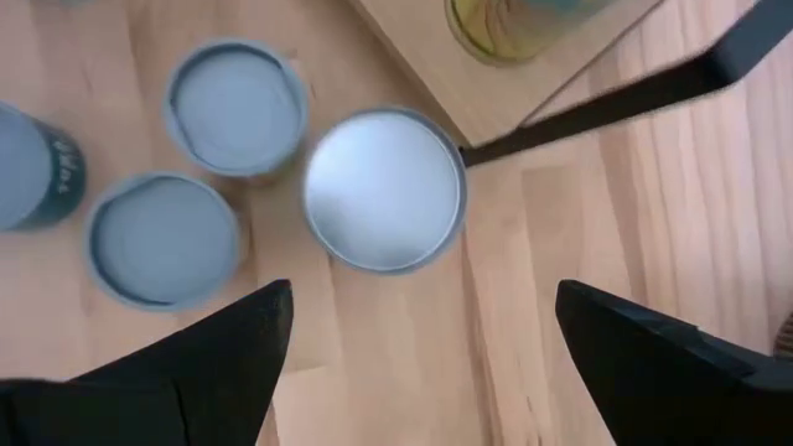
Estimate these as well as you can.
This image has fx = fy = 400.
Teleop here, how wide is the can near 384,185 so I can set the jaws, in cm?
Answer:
6.2 centimeters
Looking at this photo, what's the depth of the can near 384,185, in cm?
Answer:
15.1 centimeters
